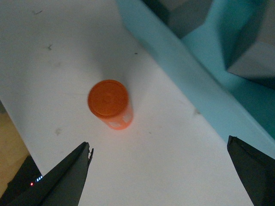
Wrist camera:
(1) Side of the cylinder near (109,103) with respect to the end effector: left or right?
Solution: left
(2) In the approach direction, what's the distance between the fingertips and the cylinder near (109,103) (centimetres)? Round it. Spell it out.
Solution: eight centimetres
